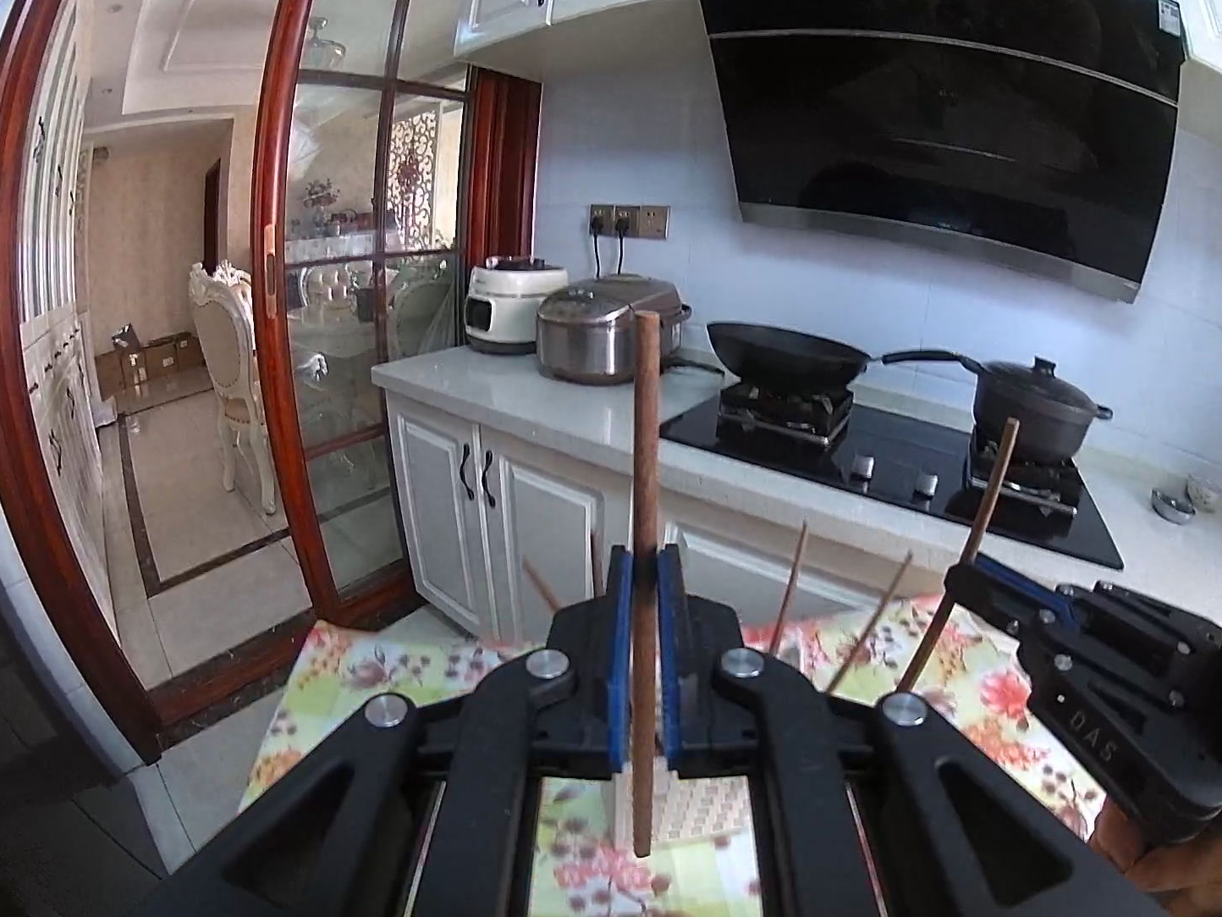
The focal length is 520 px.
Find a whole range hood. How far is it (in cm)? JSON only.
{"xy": [955, 96], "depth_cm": 65.2}
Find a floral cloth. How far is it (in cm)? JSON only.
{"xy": [978, 685], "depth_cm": 45.8}
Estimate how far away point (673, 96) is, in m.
1.188
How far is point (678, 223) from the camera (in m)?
1.292
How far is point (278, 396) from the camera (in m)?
1.064
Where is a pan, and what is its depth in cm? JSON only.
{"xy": [781, 361], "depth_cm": 81.9}
